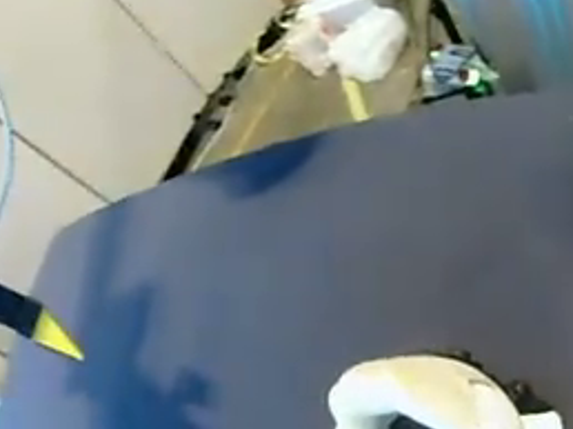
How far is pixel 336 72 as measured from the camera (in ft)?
7.05

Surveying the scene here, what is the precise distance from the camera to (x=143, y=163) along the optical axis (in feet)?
7.79

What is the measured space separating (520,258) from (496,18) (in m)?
0.49

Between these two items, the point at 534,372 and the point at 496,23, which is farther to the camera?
the point at 496,23

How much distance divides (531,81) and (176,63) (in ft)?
7.12

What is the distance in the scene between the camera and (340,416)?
6.24 inches

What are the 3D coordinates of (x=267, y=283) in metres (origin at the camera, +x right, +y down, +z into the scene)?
(-0.016, 0.056, 0.387)

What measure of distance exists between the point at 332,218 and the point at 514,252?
0.16 m

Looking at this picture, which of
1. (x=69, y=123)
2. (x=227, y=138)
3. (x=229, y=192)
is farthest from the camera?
(x=227, y=138)

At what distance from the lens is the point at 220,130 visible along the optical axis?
2507mm

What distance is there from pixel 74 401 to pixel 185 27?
2349mm

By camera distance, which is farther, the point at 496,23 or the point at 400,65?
the point at 400,65

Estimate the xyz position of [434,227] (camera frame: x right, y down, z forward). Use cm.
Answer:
(10.1, 0.8, 31.4)

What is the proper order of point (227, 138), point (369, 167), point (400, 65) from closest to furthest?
point (369, 167)
point (400, 65)
point (227, 138)

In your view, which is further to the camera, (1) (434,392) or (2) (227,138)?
(2) (227,138)

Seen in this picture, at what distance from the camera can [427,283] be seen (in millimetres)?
291

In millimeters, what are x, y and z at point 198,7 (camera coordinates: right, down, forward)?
(-580, -1191, 2513)

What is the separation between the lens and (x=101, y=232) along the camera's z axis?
0.70m

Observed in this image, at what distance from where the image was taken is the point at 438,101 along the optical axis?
108.1cm

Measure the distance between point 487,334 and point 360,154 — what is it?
21.1 centimetres

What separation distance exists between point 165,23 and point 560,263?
2551 mm

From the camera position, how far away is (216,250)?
0.46 metres

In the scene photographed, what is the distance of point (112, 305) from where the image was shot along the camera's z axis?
0.55 metres
